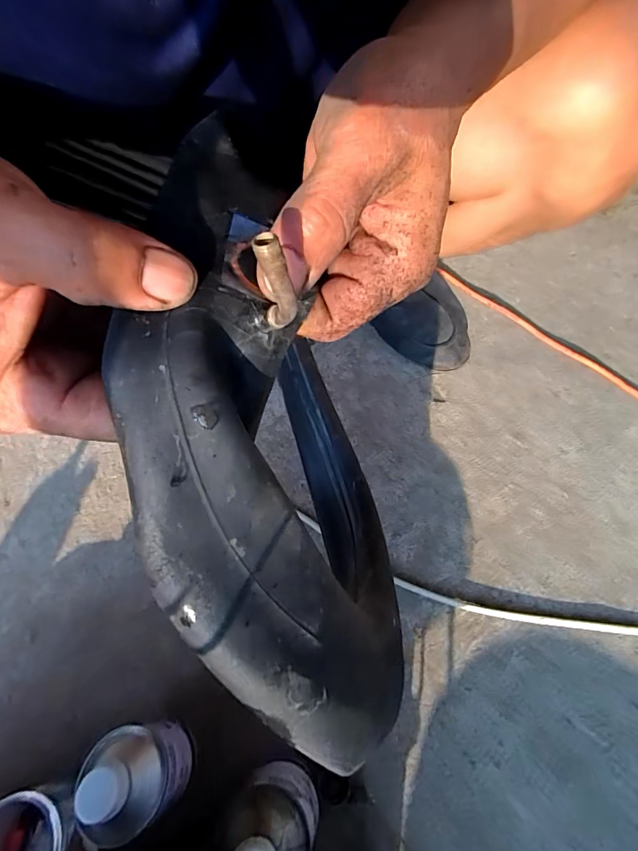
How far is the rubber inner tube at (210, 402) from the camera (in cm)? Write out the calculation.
Endpoints: (168, 173), (359, 768)
True span ≈ 22.3 cm
Span in the image = √((359 − 168)² + (768 − 173)²) = 625 px
Focal length ≈ 430 px
Distance from the camera = focal length × true span ÷ span in the image = 430 × 22.3 ÷ 625 = 15.3 cm
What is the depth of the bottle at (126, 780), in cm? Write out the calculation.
Endpoints: (76, 832), (181, 727)
True span ≈ 11.5 cm
Span in the image = √((181 − 76)² + (832 − 727)²) = 148 px
Distance from the camera = focal length × true span ÷ span in the image = 430 × 11.5 ÷ 148 = 33.4 cm
